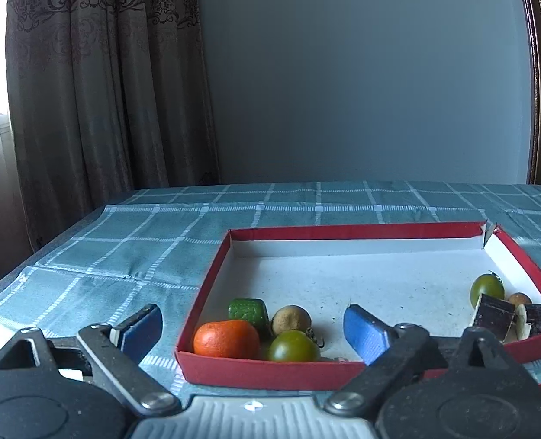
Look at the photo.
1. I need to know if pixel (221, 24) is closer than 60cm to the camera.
No
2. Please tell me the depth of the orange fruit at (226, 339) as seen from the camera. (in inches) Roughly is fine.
About 8in
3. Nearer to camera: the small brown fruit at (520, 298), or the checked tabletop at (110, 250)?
The small brown fruit
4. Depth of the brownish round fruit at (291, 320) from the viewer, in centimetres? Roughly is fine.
About 23cm
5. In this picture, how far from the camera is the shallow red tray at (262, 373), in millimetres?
About 187mm
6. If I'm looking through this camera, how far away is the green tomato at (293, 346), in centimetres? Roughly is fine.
About 20cm
